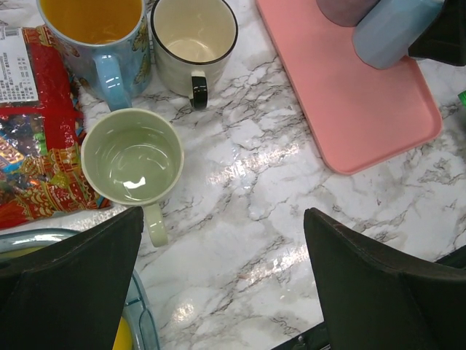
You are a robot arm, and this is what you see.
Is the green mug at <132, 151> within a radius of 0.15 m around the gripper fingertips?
no
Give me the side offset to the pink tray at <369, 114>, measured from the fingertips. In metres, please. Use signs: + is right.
0.206
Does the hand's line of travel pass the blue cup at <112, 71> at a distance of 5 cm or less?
no
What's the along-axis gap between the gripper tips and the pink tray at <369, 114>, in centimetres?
26.1
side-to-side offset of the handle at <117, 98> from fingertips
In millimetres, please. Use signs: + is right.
-97
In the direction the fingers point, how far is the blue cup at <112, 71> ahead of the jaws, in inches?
5.7
